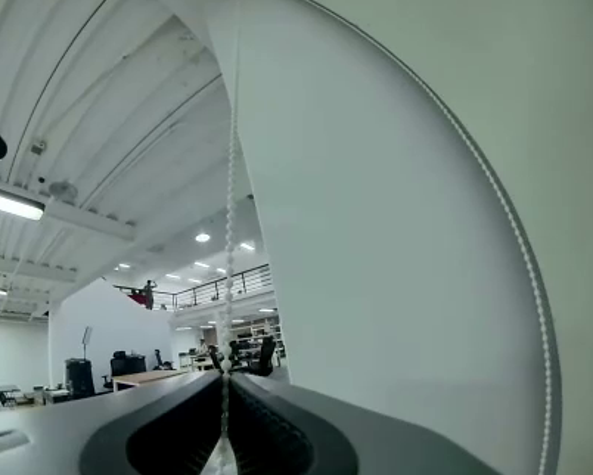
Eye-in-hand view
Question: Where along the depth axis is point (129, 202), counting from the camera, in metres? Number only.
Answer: 1.702

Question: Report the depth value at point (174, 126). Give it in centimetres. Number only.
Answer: 128.5

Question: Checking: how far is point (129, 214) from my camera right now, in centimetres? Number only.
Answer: 184.2

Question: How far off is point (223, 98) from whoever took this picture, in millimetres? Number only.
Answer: 1262

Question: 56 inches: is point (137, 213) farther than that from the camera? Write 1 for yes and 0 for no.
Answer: 1

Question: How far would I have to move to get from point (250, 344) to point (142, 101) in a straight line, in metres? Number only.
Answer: 4.516

